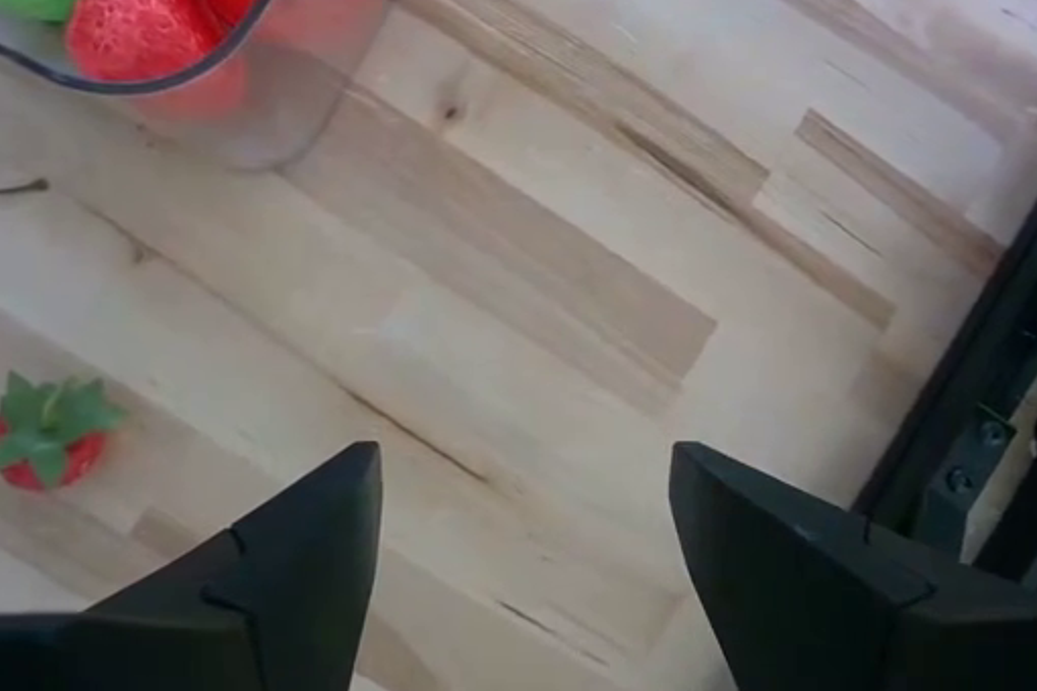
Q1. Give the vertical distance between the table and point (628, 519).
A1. about 0.0 cm

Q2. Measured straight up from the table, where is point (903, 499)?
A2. about 1.8 cm

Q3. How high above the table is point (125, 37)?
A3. about 4.3 cm

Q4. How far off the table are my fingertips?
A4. about 13.1 cm

